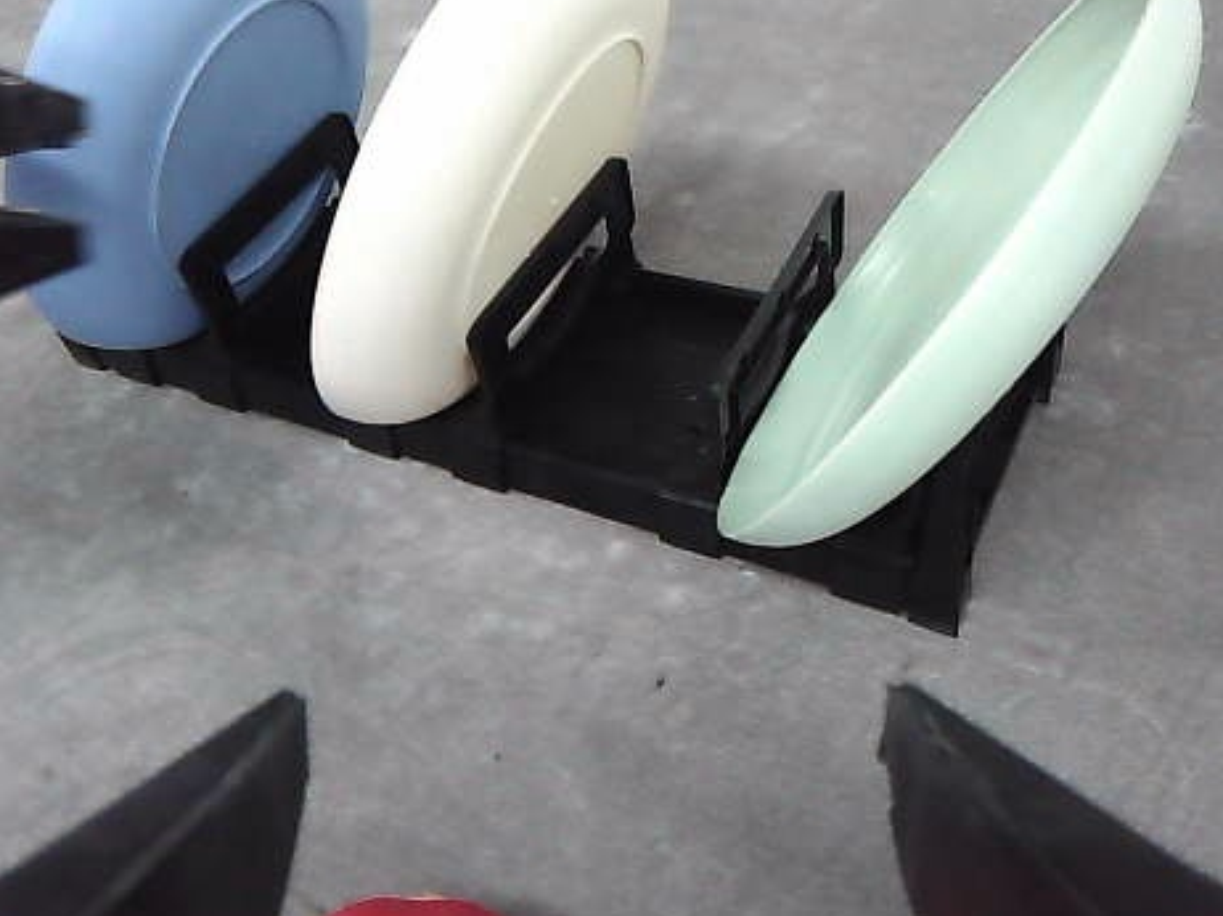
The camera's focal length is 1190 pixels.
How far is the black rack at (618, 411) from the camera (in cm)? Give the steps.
True size ~ 13.0 cm
Opposite edges: (520, 489), (622, 161)
Apparent size = sqrt((622 - 520)**2 + (489 - 161)**2) = 343 px
Depth = focal length * true size / apparent size = 1190 * 13.0 / 343 = 45.1 cm
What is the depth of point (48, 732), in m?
0.408
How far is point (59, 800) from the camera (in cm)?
38.9
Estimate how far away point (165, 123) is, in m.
0.409
